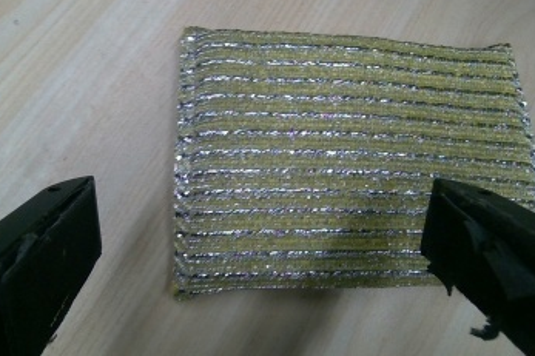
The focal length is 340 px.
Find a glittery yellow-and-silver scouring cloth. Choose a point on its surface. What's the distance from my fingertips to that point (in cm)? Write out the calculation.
Where the fingertips would meet: pixel (260, 190), depth: about 11.2 cm
Glittery yellow-and-silver scouring cloth: pixel (326, 120), depth: about 12.4 cm
Ahead = object depth - fingertip depth = 12.4 - 11.2 = 1.2 cm
Right of the fingertips: about 2.6 cm
Down from the fingertips: about -2.5 cm
Distance = sqrt(ahead^2 + right^2 + down^2) = sqrt(1.2^2 + 2.6^2 + (-2.5)^2) = 3.8 cm
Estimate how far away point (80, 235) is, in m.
0.08
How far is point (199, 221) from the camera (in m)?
0.11
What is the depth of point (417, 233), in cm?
11.7
